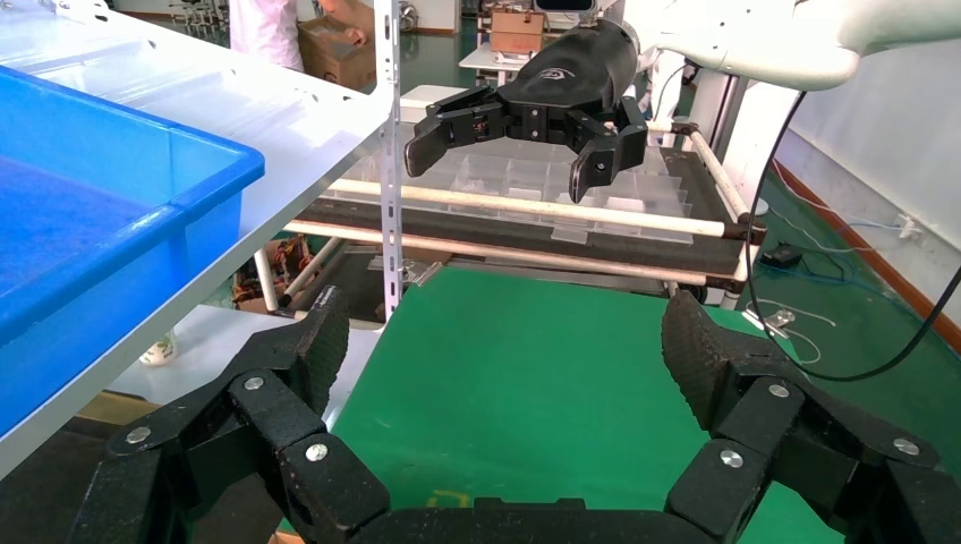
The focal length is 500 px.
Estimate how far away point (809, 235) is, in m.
2.632
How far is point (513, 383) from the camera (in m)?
0.614
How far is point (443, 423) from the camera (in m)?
0.557
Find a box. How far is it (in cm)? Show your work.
Position in the image: (515, 27)
Opposite edges: (492, 31), (542, 33)
Span in the image = √((542 - 492)² + (33 - 31)²) = 50 px
Actual span ≈ 32.6 cm
Depth = focal length · actual span / span in the image = 500 · 32.6 / 50 = 326.0 cm
